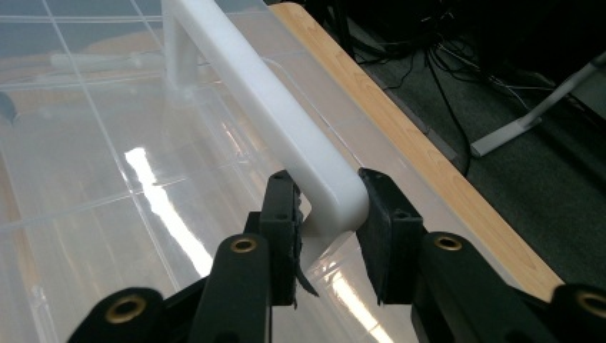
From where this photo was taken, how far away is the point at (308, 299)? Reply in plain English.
In camera coordinates, the point at (308, 299) has a depth of 0.9 feet.
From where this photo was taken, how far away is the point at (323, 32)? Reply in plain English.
In camera coordinates, the point at (323, 32) has a depth of 1.7 feet.
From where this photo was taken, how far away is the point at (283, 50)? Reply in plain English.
In camera coordinates, the point at (283, 50) has a depth of 1.6 feet.
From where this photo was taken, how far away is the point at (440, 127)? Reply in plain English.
In camera coordinates, the point at (440, 127) has a depth of 4.5 feet.
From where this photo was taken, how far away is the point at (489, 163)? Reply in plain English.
In camera coordinates, the point at (489, 163) has a depth of 4.3 feet.
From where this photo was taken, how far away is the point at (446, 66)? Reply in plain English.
In camera coordinates, the point at (446, 66) has a depth of 5.3 feet.
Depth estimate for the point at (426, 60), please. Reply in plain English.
From the lens, the point at (426, 60) is about 5.2 feet away.
